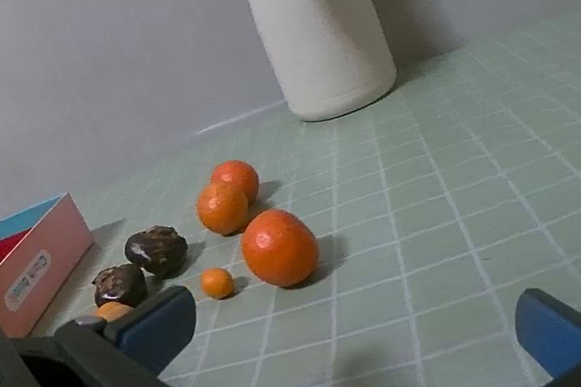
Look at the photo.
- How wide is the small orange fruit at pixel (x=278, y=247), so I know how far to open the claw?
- Approx. 0.044 meters
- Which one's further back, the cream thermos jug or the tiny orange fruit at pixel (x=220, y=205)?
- The cream thermos jug
